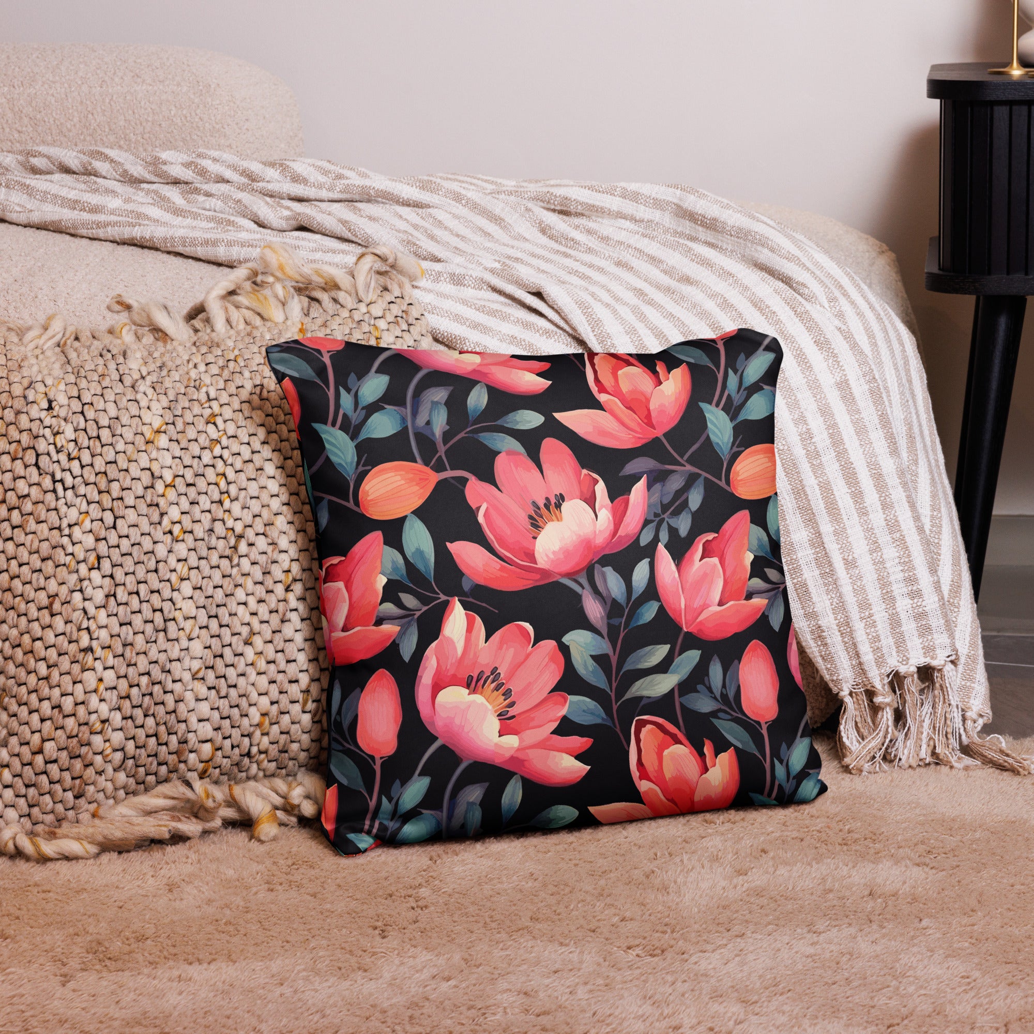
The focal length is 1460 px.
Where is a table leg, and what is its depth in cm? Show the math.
Pixel: (986, 419)
Edges: (974, 594), (999, 297)
Size in pixels = √((999 - 974)² + (594 - 297)²) = 298 px
Physical size ≈ 35.0 cm
Distance = focal length × physical size / size in pixels = 1460 × 35.0 / 298 = 171.5 cm
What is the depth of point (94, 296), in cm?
148.3
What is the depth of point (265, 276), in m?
1.37
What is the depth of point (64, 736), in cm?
117.9
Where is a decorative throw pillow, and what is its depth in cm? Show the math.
Pixel: (548, 587)
Edges: (329, 339), (738, 802)
Size in pixels = √((738 - 329)² + (802 - 339)²) = 618 px
Physical size ≈ 50.7 cm
Distance = focal length × physical size / size in pixels = 1460 × 50.7 / 618 = 119.8 cm
